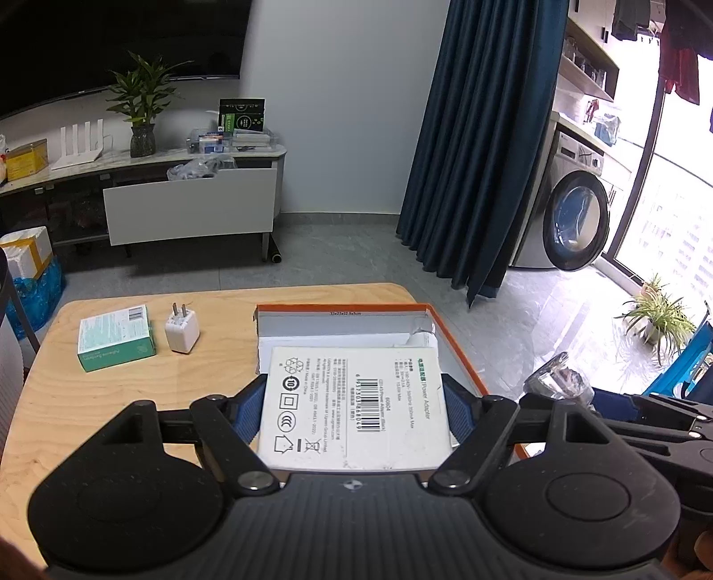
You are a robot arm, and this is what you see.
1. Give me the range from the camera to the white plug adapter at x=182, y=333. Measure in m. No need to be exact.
0.34 m
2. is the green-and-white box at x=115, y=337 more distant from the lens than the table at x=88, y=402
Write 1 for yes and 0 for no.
1
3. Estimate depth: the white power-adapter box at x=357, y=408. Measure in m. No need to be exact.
0.12 m
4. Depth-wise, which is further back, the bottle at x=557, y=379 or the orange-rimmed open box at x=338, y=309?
the orange-rimmed open box
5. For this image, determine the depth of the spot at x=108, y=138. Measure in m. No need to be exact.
0.99 m
